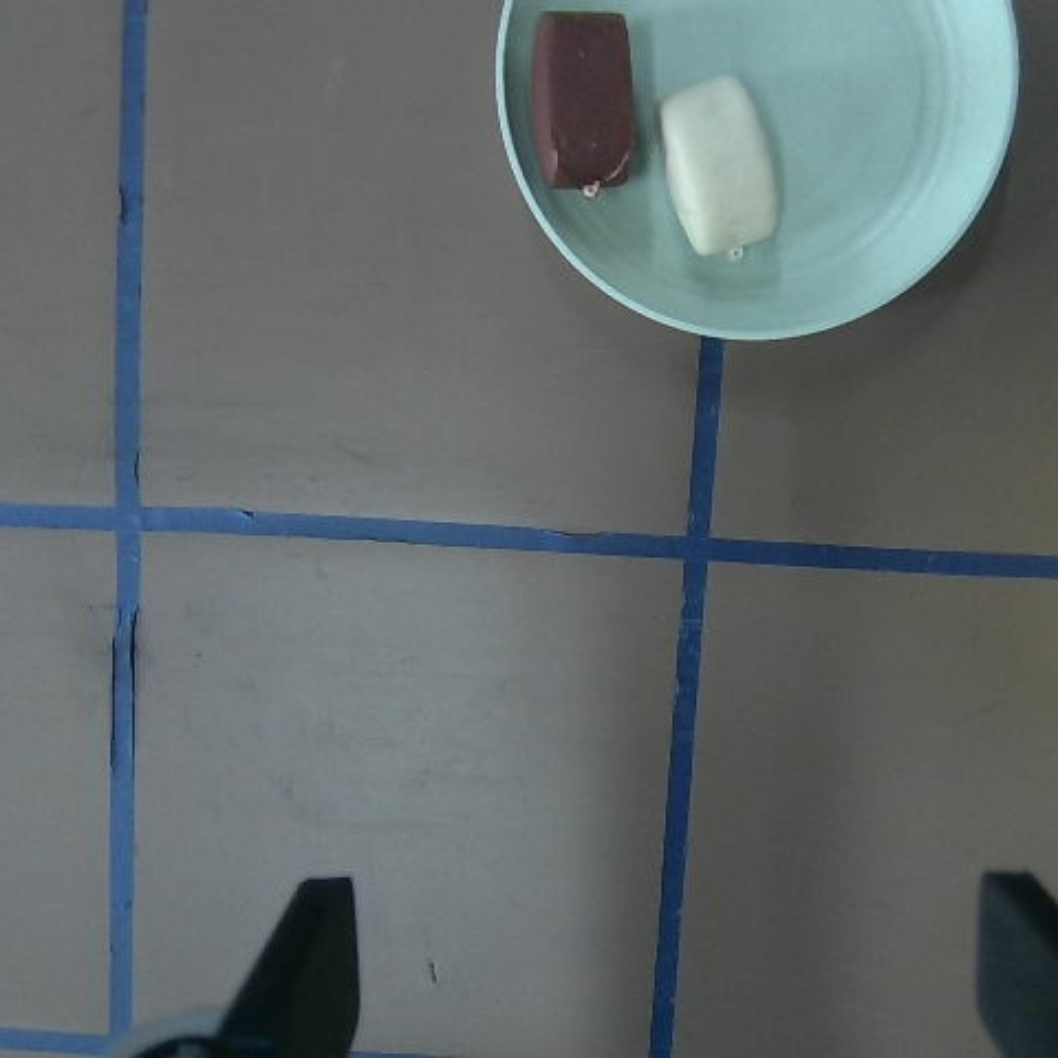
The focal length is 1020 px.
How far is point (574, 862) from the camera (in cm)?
44.6
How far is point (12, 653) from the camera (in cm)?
43.7
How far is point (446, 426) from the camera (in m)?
0.43
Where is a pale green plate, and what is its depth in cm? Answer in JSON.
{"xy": [887, 98], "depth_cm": 41.0}
